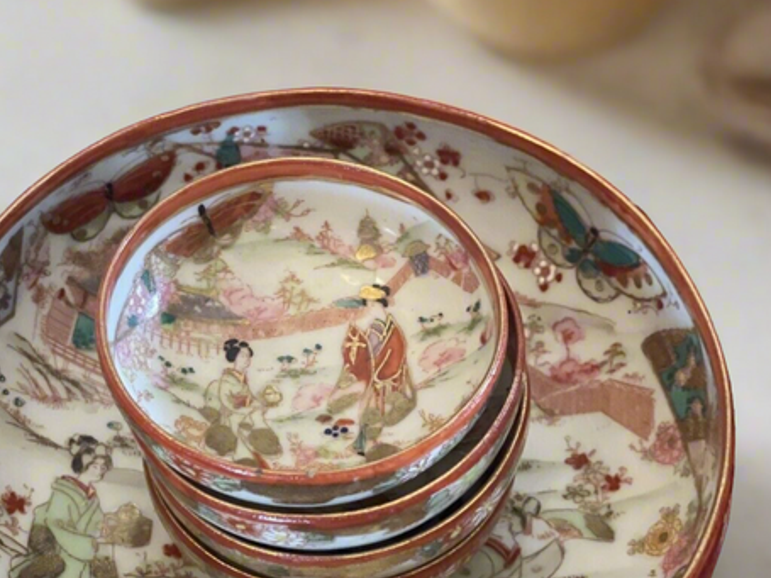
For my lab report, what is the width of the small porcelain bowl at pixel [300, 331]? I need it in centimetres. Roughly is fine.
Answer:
It's about 11 cm across.
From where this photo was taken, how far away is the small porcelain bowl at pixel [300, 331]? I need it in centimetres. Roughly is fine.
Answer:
Estimated at 58 cm.
